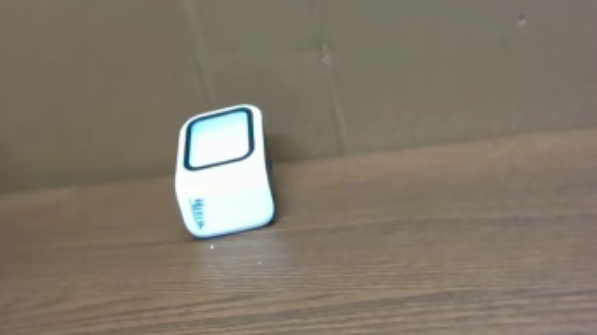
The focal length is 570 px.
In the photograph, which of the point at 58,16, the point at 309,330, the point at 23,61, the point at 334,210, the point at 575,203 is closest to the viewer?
the point at 309,330

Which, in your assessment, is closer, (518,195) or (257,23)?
(518,195)

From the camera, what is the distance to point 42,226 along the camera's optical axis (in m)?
0.67

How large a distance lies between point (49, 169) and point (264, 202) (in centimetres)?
43.0

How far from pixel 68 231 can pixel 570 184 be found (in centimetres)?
52.0

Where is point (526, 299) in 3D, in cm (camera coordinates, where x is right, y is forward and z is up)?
(14.6, 36.9, -8.5)

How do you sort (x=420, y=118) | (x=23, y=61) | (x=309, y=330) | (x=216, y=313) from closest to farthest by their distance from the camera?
(x=309, y=330), (x=216, y=313), (x=420, y=118), (x=23, y=61)

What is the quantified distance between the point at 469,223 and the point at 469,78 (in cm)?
18.1

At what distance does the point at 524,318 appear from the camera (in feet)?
1.16

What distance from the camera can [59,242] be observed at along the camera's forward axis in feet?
2.02

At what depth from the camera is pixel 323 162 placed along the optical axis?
648 mm

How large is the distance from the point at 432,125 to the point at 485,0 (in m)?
0.13

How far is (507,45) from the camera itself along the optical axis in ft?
1.84

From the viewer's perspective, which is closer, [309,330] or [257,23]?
[309,330]

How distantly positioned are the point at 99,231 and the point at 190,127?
6.28 inches

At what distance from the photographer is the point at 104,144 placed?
0.75 metres

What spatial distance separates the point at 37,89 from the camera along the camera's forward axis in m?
0.74

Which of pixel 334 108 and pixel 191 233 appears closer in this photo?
pixel 191 233

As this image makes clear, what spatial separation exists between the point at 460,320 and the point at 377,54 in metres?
0.32

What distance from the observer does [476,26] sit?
1.836ft

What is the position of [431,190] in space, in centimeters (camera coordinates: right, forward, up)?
(12.2, 53.3, -2.1)

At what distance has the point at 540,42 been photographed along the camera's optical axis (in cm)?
55.2

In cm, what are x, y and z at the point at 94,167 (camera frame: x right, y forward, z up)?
(-28.6, 77.1, 0.0)
